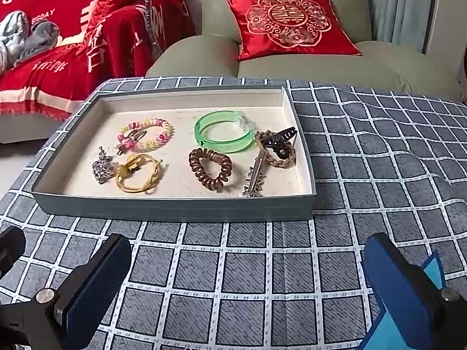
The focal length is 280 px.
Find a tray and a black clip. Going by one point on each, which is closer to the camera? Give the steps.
Tray: pixel (65, 188), depth ≈ 27.7 cm
Black clip: pixel (277, 141), depth ≈ 31.2 cm
Depths: 27.7 < 31.2
Closer: tray
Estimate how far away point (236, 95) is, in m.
0.396
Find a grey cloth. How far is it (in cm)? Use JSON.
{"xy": [45, 34], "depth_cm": 110.9}
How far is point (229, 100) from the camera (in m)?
0.400
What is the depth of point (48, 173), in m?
0.262
